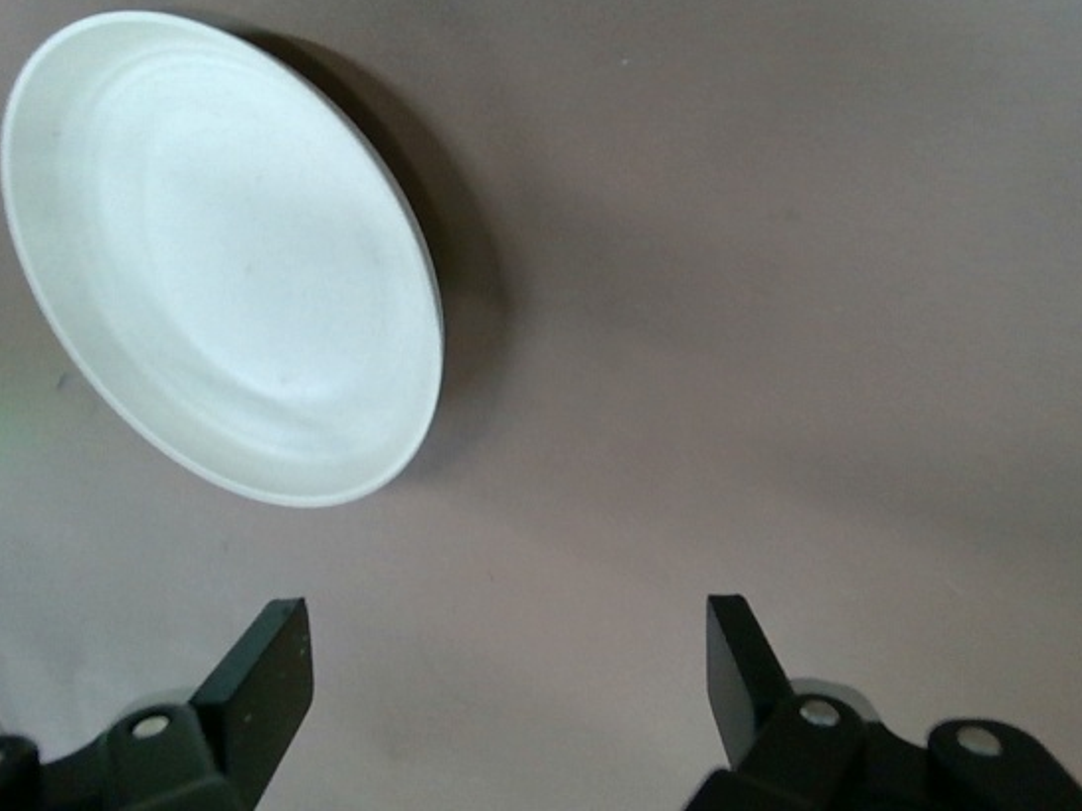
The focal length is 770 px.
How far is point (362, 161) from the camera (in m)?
0.240
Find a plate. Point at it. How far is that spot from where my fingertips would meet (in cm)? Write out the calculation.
Where the fingertips would meet: pixel (508, 618), depth ≈ 16.4 cm
Plate: pixel (222, 248), depth ≈ 30.9 cm
Ahead = object depth − fingertip depth = 30.9 − 16.4 = 14.5 cm
Right of the fingertips ≈ -12.6 cm
Down from the fingertips ≈ -9.7 cm
Total distance = √(ahead² + right² + down²) = √(14.5² + (-12.6)² + (-9.7)²) = 21.5 cm
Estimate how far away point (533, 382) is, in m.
0.288
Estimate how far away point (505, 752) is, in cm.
40.6
